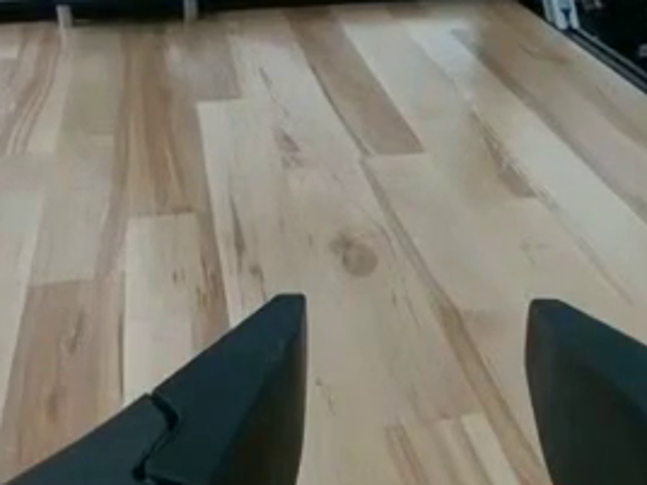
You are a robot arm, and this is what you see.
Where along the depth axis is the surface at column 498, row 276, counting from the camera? about 0.370 metres
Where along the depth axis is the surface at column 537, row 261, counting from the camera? about 0.380 metres
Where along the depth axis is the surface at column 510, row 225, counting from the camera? about 0.408 metres
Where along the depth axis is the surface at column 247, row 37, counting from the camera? about 0.657 metres
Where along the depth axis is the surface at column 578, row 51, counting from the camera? about 0.630 metres
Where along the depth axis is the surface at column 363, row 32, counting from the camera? about 0.664 metres
